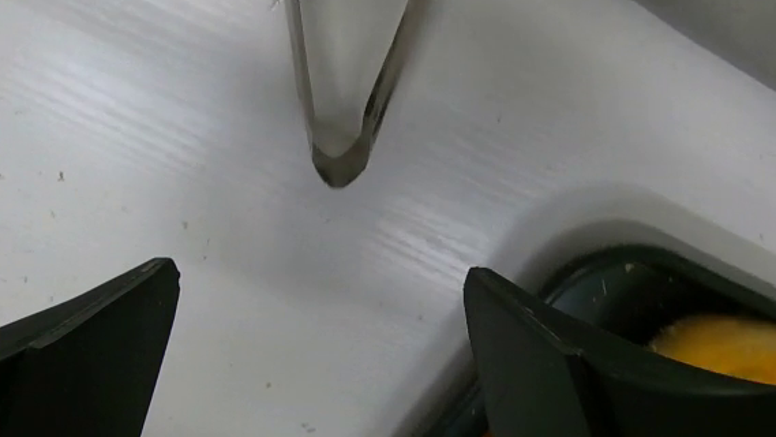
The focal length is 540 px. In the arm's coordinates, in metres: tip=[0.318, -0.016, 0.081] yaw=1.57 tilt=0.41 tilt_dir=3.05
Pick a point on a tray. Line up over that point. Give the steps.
Tray: at (629, 290)
Where the gripper would land: (318, 177)
Error right in the image ~ 0.138 m
Error up in the image ~ -0.055 m
Image right, in the arm's axes = (cos(yaw), sin(yaw)) = (cos(1.57), sin(1.57)) = (0.001, 1.000)
Image up, in the arm's axes = (-sin(yaw), cos(yaw)) = (-1.000, 0.001)
Move = error right * image right + error up * image up = 0.138 * (0.001, 1.000) + (-0.055) * (-1.000, 0.001) = (0.055, 0.138) m
New position = tip + move = (0.318, -0.016) + (0.055, 0.138) = (0.373, 0.122) m
Length of the move = sqrt(0.055**2 + 0.138**2) = 0.149 m
Already lined up (within 0.02 m)? 0.149 >= 0.02, so no
